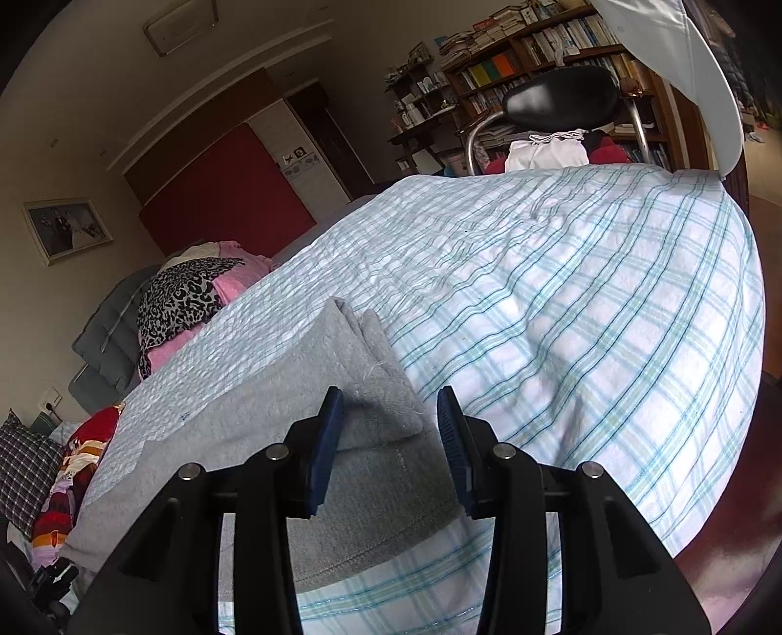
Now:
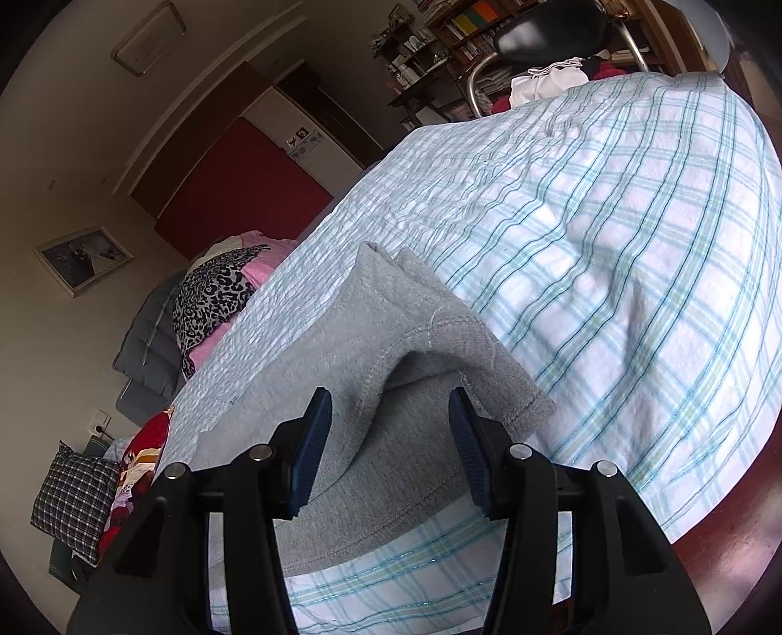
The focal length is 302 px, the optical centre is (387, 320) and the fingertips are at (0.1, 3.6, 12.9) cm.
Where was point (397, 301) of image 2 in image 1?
[352, 372]
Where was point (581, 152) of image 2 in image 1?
[560, 246]
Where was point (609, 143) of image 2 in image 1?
[589, 241]
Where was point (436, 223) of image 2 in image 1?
[405, 288]
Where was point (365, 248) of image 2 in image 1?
[332, 306]
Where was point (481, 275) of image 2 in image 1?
[435, 359]
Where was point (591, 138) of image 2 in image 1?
[573, 233]
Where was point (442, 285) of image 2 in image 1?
[396, 363]
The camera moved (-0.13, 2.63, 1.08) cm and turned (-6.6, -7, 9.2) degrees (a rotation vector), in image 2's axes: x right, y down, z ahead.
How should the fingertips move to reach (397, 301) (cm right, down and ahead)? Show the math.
Match in image 1: (352, 372)
Lens distortion: small
Without the rotation = (352, 372) rotated by (6.6, 7, -9.2) degrees = (395, 339)
Disparity in y = 339 - 301 = 38 px
Pixels from centre = 339 - 320 = 19 px
Depth = (focal length * move down - pixels from centre * move ahead) / disparity = (302 * 2.63 - 19 * 1.08) / 38 = (794.26 - 20.52) / 38 = 773.74 / 38 = 20.4 cm
Right of the camera = (x - centre x) * depth / focal length = (397 - 387) * 20.4 / 302 = 0.7 cm
Down from the camera = (y - centre y) * depth / focal length = (301 - 320) * 20.4 / 302 = -1.3 cm
Offset = (right, down, depth) - fingertips = (0.7, -1.3, 20.4) - (0.1, 3.6, 12.9) = (0.6, -4.9, 7.5) cm
Would closing now pinch that exact spot? no
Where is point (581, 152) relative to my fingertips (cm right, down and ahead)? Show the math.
Match in image 1: (560, 246)
Lens distortion: too large to triangulate
Depth: about 17.8 cm
Right of the camera: about 15.7 cm
Down from the camera: about -13.6 cm
Offset = (right, down, depth) - fingertips = (15.7, -13.6, 17.8) - (0.1, 3.6, 12.9) = (15.6, -17.2, 4.9) cm
Would closing now pinch that exact spot? no
